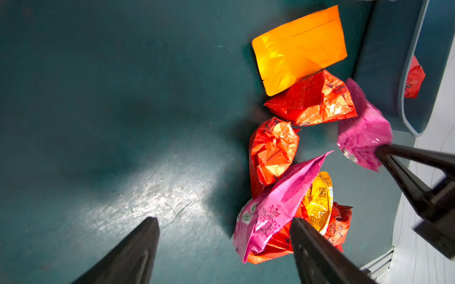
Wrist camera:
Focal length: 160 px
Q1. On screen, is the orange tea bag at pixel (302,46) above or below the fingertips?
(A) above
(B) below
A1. (A) above

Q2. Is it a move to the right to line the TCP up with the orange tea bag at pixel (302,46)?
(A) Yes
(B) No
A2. (A) Yes

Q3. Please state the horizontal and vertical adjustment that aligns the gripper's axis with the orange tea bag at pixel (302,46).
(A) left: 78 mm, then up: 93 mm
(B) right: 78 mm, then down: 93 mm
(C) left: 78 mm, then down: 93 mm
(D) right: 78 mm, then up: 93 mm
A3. (D) right: 78 mm, then up: 93 mm

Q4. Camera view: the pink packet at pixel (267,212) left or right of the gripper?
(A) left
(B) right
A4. (B) right

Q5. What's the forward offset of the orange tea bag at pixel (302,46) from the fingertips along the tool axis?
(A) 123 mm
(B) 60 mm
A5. (A) 123 mm

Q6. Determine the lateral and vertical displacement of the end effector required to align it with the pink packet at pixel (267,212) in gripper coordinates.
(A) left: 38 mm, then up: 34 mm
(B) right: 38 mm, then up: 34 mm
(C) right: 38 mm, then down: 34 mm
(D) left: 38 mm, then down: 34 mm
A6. (C) right: 38 mm, then down: 34 mm

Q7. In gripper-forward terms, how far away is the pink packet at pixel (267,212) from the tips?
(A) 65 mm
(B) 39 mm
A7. (B) 39 mm

